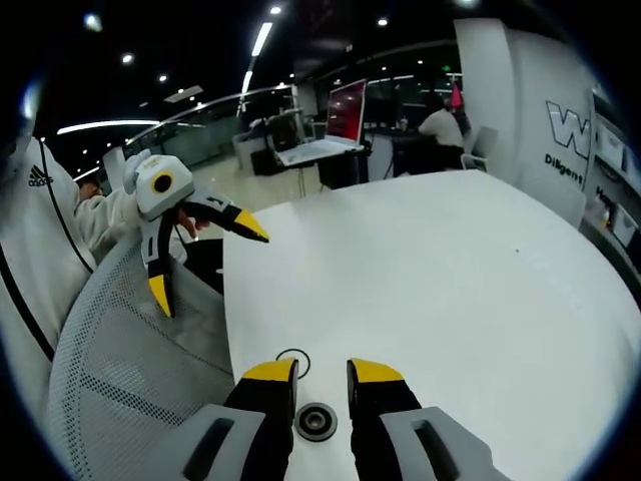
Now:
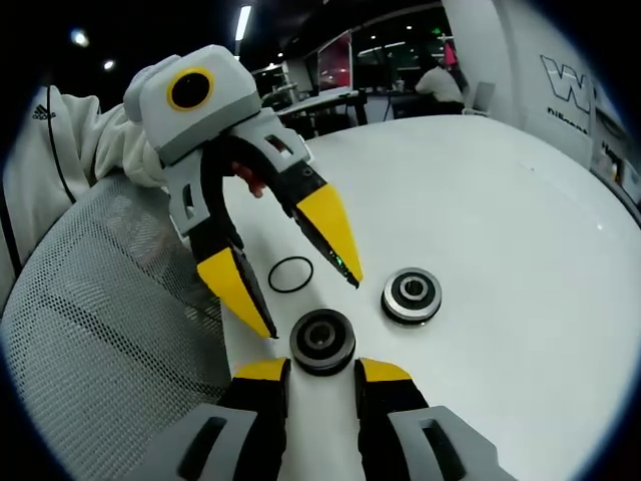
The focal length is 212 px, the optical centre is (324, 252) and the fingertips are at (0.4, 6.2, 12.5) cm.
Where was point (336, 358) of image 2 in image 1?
[326, 434]
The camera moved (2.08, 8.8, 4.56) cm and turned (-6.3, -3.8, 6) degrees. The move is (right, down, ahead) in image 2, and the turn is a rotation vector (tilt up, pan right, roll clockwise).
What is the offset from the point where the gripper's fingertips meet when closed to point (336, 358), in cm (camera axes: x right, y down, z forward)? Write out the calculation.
Match in image 1: (326, 434)
Lens distortion: too large to triangulate
Depth by eye ≈ 11.2 cm
Right of the camera ≈ 0.7 cm
Down from the camera ≈ 6.1 cm
From the fingertips = (right, down, depth) - fingertips = (0.7, 6.1, 11.2) - (0.4, 6.2, 12.5) = (0.3, -0.1, -1.3) cm
Between the fingers? yes
